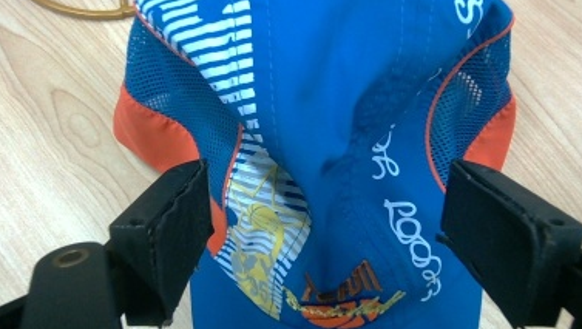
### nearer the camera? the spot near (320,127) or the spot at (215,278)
spot near (320,127)

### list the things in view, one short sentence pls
A blue fabric item with mesh and orange parts, two black gripper fingers, a light wood-grain surface and part of a curved gold-brown object.

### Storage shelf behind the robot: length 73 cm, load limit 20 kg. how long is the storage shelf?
The storage shelf is 73 cm long.

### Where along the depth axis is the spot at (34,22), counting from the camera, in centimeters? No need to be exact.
21

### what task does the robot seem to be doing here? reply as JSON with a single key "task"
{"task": "handling a blue fabric item on a wood-grain surface"}

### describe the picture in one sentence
Two black gripper fingers are over a blue printed fabric item with mesh panels and orange trim, lying on a light wood-grain surface.

